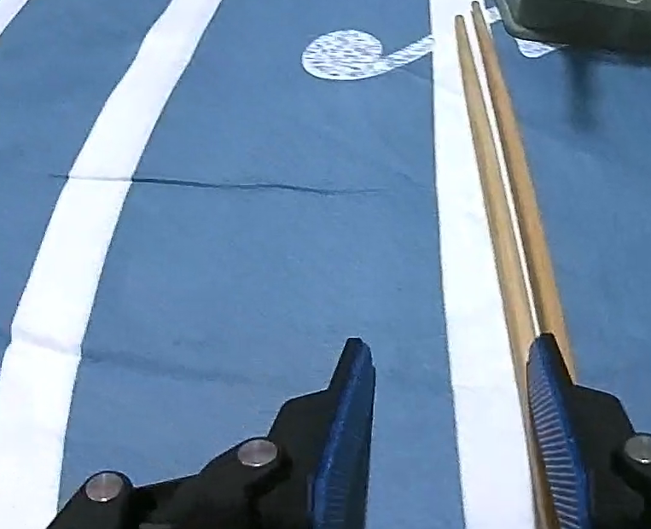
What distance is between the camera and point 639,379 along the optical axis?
12.7 cm

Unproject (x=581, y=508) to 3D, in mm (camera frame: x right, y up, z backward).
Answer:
(36, -38, -66)

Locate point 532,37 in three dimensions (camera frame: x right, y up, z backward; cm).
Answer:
(9.4, 10.7, -21.6)

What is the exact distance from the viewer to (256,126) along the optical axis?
0.187 metres

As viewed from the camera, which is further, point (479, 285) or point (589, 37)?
point (589, 37)

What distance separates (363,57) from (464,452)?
15.9 centimetres

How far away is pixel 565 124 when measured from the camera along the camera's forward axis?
0.184 m

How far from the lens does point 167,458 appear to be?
12.5 cm

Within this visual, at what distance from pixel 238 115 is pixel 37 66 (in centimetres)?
12.1

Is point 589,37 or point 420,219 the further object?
point 589,37

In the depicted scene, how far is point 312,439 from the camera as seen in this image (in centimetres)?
8.6

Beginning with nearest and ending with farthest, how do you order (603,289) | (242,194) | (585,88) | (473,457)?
(473,457) < (603,289) < (242,194) < (585,88)

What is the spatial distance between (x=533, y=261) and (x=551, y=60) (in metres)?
0.116

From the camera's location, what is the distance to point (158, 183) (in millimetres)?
174

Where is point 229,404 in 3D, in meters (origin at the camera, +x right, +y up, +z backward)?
(-0.026, -0.036, -0.133)

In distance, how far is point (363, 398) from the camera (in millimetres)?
111

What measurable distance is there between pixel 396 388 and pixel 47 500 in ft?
0.335

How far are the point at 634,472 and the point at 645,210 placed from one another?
124 millimetres

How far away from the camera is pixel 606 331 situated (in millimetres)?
136

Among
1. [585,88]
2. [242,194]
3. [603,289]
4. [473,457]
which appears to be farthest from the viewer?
[585,88]

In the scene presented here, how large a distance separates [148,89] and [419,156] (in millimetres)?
115

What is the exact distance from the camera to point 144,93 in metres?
0.200

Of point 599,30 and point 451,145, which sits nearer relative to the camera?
point 451,145
